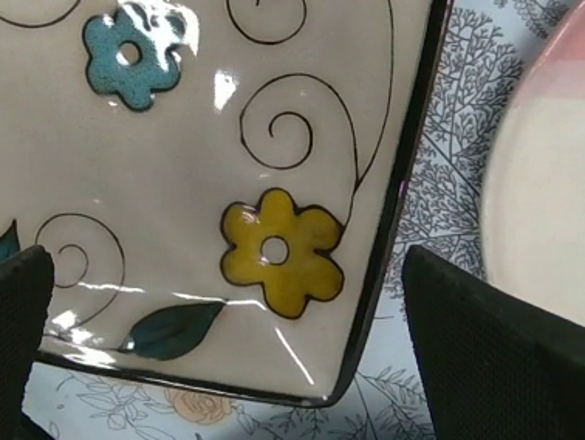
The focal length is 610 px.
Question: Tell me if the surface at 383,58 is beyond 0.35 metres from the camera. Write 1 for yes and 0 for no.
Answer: 0

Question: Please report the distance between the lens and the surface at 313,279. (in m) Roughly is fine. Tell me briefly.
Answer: 0.22 metres.

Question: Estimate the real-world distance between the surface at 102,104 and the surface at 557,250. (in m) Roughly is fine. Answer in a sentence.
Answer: My estimate is 0.17 metres.

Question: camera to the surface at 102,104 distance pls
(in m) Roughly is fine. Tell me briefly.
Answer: Depth: 0.20 metres.

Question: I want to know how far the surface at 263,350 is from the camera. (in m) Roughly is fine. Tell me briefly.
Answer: Approximately 0.24 metres.

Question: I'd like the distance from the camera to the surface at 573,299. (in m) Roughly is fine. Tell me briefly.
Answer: Close to 0.23 metres.

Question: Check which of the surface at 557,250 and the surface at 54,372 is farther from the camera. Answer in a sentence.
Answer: The surface at 54,372 is further away.

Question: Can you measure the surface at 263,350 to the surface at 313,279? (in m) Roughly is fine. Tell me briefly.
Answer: Somewhere around 0.04 metres.

